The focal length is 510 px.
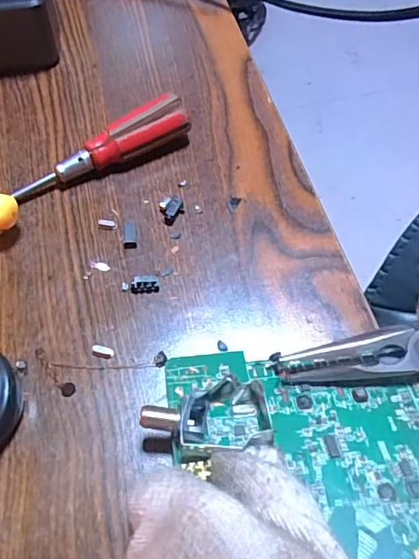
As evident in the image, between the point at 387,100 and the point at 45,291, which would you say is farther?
the point at 387,100

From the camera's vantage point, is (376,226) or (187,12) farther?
(376,226)

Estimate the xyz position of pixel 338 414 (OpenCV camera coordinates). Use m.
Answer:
(0.052, 0.055, 0.222)

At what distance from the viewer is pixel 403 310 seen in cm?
58.4

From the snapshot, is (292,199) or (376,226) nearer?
(292,199)

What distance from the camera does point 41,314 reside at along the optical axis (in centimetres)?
25.1

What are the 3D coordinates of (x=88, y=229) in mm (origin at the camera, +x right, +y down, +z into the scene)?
(-67, -27, 277)

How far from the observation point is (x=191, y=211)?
0.28m

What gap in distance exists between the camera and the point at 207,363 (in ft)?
0.78

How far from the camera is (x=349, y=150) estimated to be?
1.33 m

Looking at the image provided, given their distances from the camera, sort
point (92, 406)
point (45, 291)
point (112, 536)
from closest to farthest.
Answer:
1. point (112, 536)
2. point (92, 406)
3. point (45, 291)

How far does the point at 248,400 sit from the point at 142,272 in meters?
0.09

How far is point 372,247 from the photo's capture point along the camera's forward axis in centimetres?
115.2

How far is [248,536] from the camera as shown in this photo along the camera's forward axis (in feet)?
0.50

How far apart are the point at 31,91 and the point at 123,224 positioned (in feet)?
0.44

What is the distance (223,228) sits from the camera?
0.919 feet

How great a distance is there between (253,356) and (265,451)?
1.97 inches

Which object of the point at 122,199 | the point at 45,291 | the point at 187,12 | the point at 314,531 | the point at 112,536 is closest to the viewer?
the point at 314,531

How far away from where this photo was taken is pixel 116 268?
266 mm

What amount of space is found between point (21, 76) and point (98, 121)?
75mm

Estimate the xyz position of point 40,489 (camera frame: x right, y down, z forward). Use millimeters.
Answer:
(-69, 85, 212)

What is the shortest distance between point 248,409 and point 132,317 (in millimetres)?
70

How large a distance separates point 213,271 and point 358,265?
939mm
